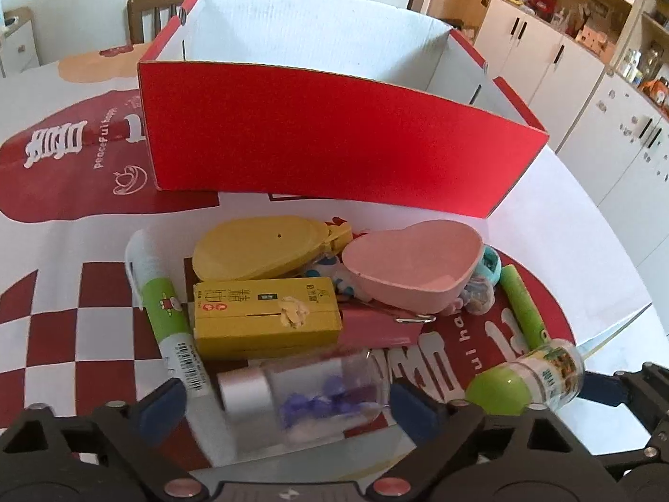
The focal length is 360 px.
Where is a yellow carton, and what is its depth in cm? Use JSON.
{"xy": [265, 313], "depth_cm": 16.7}
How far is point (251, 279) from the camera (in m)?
0.181
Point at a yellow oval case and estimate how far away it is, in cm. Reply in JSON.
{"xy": [258, 246], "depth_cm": 19.0}
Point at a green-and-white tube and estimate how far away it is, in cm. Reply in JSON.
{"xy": [163, 308], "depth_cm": 17.0}
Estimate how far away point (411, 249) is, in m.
0.176
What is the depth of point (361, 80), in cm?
16.2
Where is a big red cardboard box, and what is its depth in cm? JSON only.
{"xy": [339, 138], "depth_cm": 20.3}
